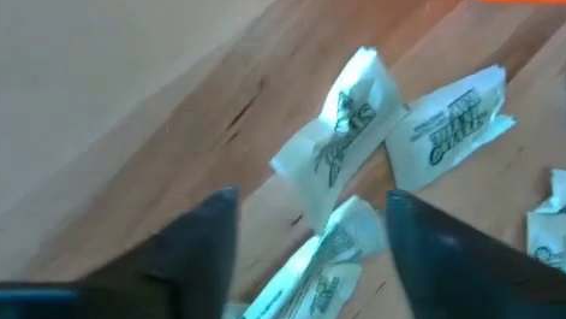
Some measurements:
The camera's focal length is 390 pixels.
<question>sideways move needed to align with the packet near (452, 123)? Roughly is fine.</question>
<answer>Probably 2 inches right.</answer>
<question>How far away along the pointing direction is the packet near (452, 123) from the gripper fingertips? Roughly is fine.</question>
<answer>I'd say 2 inches.</answer>
